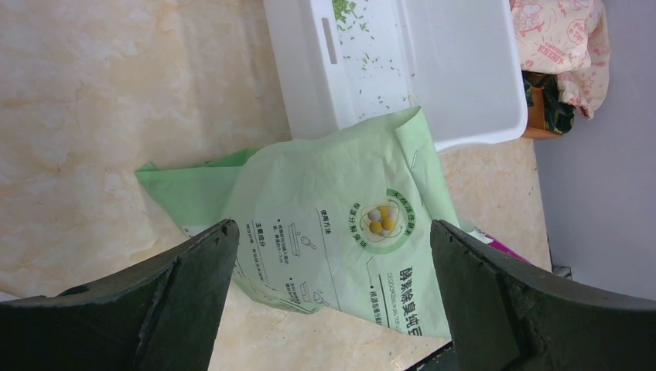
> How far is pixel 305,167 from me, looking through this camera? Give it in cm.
~23.0 centimeters
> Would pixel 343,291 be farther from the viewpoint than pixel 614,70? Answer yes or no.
no
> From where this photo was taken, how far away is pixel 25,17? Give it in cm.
~27.8 centimeters
